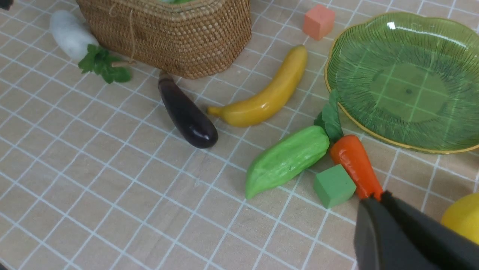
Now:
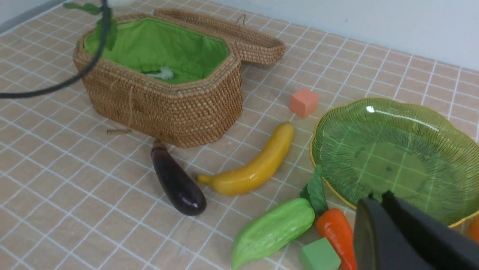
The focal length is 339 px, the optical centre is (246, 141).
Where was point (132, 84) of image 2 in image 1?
[131, 8]
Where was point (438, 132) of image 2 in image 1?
[465, 48]
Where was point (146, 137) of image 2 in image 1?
[151, 68]
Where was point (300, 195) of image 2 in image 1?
[314, 123]
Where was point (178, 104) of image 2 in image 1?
[182, 28]
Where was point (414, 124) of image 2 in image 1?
[439, 41]
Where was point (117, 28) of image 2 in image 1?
out of view
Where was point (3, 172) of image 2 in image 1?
[12, 112]
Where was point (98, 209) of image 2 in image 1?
[111, 145]
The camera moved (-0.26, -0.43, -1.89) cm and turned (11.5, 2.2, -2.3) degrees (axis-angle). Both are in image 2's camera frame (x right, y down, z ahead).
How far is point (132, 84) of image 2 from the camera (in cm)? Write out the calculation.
Same point in image 1: (131, 8)
Lens distortion: small
With the camera's turn undone = (131, 8) rotated by (-11.5, -2.2, 2.3) degrees = (127, 76)
Parallax in y = 76 − 84 = -8 px, too small to triangulate
Depth ≈ 49.9 cm
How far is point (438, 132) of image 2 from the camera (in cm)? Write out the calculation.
Same point in image 1: (465, 48)
Lens distortion: small
With the camera's turn undone = (465, 48) rotated by (-11.5, -2.2, 2.3) degrees = (443, 128)
Parallax in x = 443 − 438 = 5 px, too small to triangulate
Depth ≈ 53.4 cm
